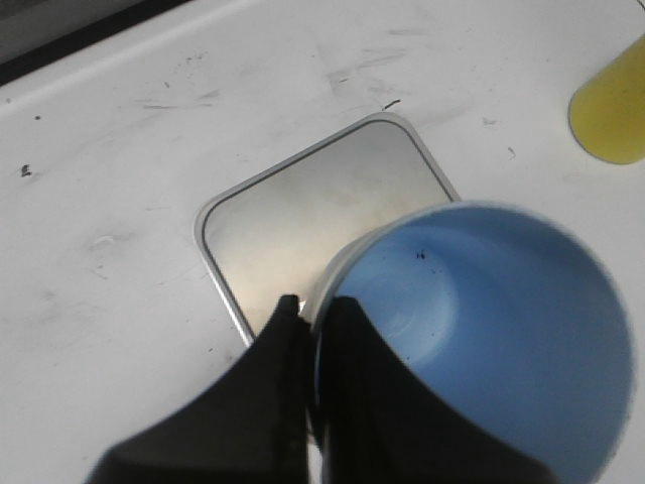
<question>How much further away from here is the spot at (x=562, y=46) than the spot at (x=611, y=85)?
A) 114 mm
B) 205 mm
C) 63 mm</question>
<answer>C)</answer>
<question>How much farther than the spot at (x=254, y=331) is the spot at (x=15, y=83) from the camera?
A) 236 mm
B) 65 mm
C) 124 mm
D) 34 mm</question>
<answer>B)</answer>
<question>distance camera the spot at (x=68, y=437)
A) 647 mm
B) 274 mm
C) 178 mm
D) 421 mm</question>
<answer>B)</answer>
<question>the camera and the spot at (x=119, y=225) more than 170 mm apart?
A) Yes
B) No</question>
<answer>A)</answer>
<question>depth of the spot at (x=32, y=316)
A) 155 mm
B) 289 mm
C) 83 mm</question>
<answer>B)</answer>
